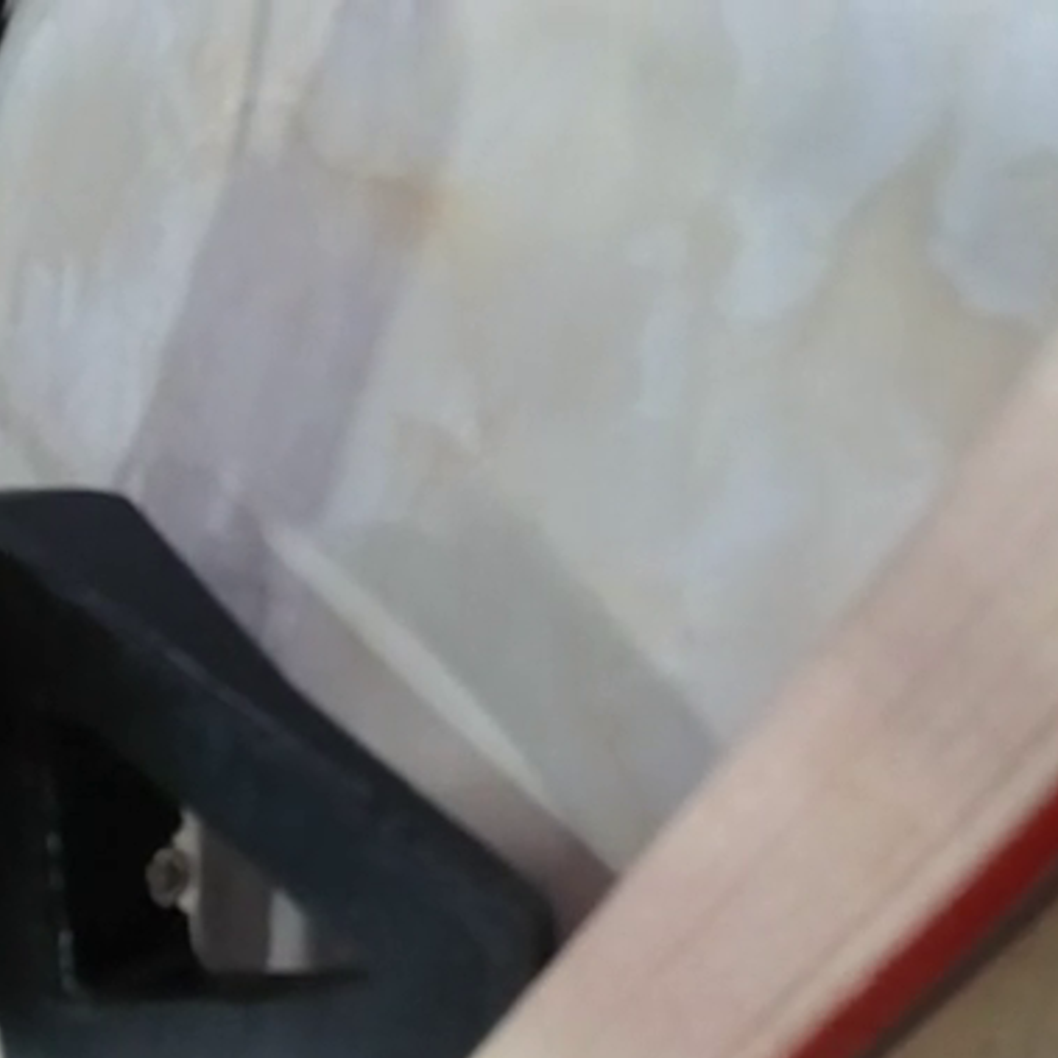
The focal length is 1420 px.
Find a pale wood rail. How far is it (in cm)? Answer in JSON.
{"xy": [810, 922], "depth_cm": 8.7}
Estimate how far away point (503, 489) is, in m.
0.124
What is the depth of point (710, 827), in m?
0.094
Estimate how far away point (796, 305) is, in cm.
9.7
